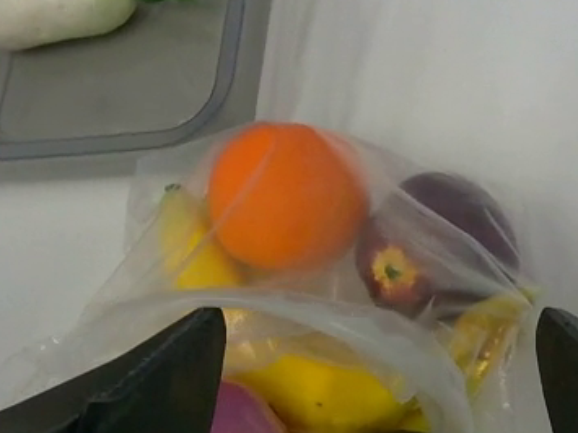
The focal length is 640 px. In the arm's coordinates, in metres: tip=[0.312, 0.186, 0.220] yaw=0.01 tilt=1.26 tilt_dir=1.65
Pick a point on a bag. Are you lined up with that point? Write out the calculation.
Bag: pixel (363, 272)
Spot straight below the gripper: (437, 385)
Error right in the picture ≈ -0.034 m
Error up in the picture ≈ 0.055 m
Picture right, in the arm's axes = (cos(yaw), sin(yaw)) = (cos(0.01), sin(0.01)) = (1.000, 0.010)
Picture up, in the arm's axes = (-sin(yaw), cos(yaw)) = (-0.010, 1.000)
Move = error right × picture right + error up × picture up = -0.034 × (1.000, 0.010) + 0.055 × (-0.010, 1.000) = (-0.035, 0.055) m
New position = tip + move = (0.312, 0.186) + (-0.035, 0.055) = (0.277, 0.241) m
Length of the move = √((-0.035)² + 0.055²) = 0.065 m
Lined up (within 0.02 m)? 0.065 ≥ 0.02, so no
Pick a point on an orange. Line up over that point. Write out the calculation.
Orange: pixel (287, 199)
Spot straight below the gripper: (437, 385)
Error right in the picture ≈ -0.062 m
Error up in the picture ≈ 0.083 m
Picture right, in the arm's axes = (cos(yaw), sin(yaw)) = (cos(0.01), sin(0.01)) = (1.000, 0.010)
Picture up, in the arm's axes = (-sin(yaw), cos(yaw)) = (-0.010, 1.000)
Move = error right × picture right + error up × picture up = -0.062 × (1.000, 0.010) + 0.083 × (-0.010, 1.000) = (-0.063, 0.082) m
New position = tip + move = (0.312, 0.186) + (-0.063, 0.082) = (0.249, 0.268) m
Length of the move = √((-0.063)² + 0.082²) = 0.103 m
Lined up to begin with (within 0.02 m)? 0.103 ≥ 0.02, so no
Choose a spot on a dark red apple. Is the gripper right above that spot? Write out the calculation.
Dark red apple: pixel (438, 241)
Spot straight below the gripper: (437, 385)
Error right in the picture ≈ -0.001 m
Error up in the picture ≈ 0.069 m
Picture right, in the arm's axes = (cos(yaw), sin(yaw)) = (cos(0.01), sin(0.01)) = (1.000, 0.010)
Picture up, in the arm's axes = (-sin(yaw), cos(yaw)) = (-0.010, 1.000)
Move = error right × picture right + error up × picture up = -0.001 × (1.000, 0.010) + 0.069 × (-0.010, 1.000) = (-0.002, 0.069) m
New position = tip + move = (0.312, 0.186) + (-0.002, 0.069) = (0.310, 0.255) m
Length of the move = √((-0.002)² + 0.069²) = 0.069 m
Lined up (within 0.02 m)? 0.069 ≥ 0.02, so no
